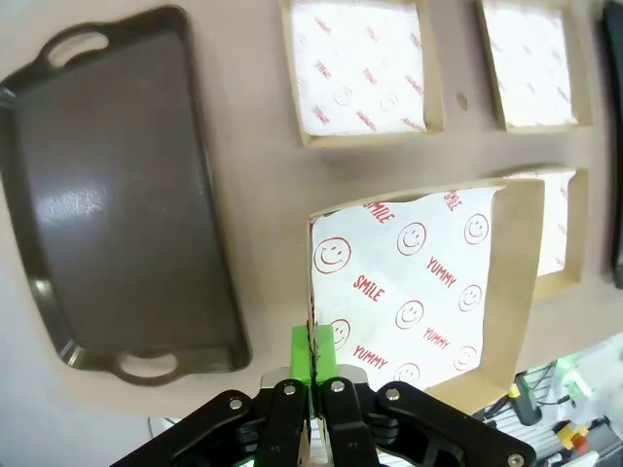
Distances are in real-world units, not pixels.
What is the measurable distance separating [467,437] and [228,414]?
0.216ft

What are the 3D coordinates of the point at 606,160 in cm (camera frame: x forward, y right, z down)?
(32.6, 37.7, -9.9)

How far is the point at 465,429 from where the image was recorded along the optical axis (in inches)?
3.10

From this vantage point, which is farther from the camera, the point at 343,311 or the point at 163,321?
the point at 163,321

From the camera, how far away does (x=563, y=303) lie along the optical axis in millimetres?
381

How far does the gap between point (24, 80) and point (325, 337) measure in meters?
0.44

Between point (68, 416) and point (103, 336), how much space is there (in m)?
0.24

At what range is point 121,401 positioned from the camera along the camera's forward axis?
1.390ft

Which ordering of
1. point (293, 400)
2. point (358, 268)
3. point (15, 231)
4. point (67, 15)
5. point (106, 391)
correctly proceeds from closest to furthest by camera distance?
point (293, 400) < point (358, 268) < point (67, 15) < point (15, 231) < point (106, 391)

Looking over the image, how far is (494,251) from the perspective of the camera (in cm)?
17.6

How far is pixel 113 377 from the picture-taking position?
0.41m

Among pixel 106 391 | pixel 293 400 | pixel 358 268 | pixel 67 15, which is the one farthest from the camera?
pixel 106 391

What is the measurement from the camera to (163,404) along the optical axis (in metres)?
0.42

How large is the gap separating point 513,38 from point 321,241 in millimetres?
336

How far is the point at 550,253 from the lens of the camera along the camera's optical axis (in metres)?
0.36

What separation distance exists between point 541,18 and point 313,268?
392 millimetres

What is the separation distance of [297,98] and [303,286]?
190 mm

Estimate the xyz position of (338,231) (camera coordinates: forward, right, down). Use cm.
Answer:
(14.0, 1.1, -0.3)

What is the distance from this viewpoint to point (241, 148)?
330 mm

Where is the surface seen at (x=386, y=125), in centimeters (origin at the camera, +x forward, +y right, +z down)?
(32.2, 7.3, -10.8)

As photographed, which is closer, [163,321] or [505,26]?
[505,26]

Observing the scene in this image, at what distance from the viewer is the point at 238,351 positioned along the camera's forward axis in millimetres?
383
